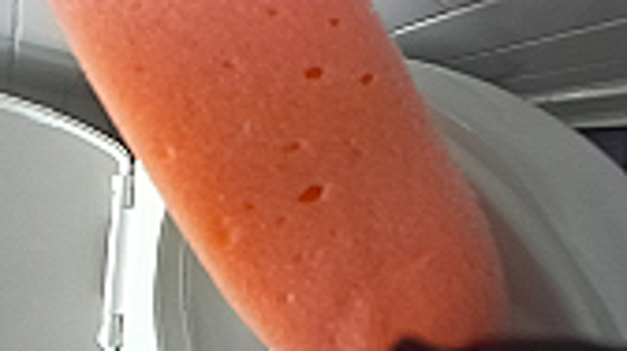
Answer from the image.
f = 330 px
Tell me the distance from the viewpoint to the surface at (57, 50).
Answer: 43.5 cm
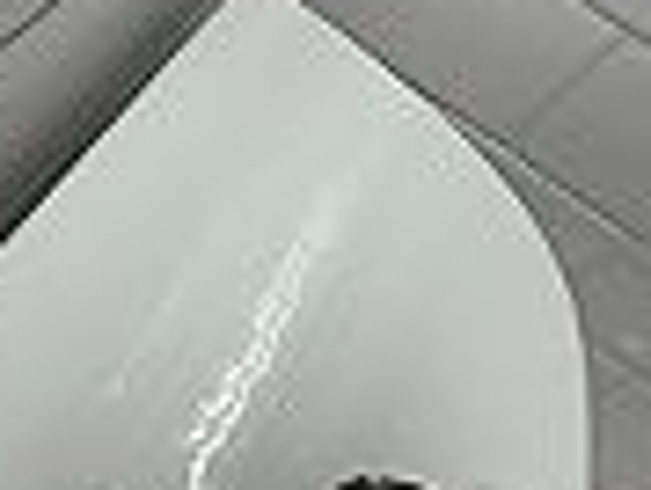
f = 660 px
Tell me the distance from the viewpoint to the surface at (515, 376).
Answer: 23.2 cm
